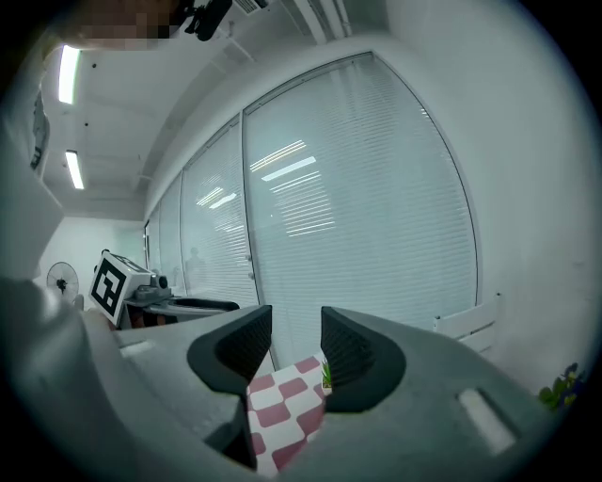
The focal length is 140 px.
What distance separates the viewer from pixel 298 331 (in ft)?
2.30

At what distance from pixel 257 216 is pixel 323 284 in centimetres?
54.4

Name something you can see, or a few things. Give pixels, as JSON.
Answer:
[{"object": "checked cloth", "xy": [283, 414]}]

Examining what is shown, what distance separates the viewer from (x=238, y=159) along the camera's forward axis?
3.093 ft

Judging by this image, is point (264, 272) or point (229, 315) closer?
point (229, 315)

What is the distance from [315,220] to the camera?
67.1cm

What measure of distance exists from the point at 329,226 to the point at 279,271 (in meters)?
0.36

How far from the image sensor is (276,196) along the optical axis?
0.78 meters

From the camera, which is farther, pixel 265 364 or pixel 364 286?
pixel 265 364

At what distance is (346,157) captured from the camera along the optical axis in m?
0.60

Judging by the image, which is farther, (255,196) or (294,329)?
(255,196)

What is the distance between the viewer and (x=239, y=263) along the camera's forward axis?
887 millimetres

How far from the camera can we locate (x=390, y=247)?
1.706 ft

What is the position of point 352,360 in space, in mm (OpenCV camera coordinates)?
(31, 70, 64)

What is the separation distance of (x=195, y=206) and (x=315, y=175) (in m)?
1.22

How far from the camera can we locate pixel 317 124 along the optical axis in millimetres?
667

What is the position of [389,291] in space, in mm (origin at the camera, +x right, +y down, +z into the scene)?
(377, 223, 514)

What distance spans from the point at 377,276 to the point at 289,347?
2.146 ft
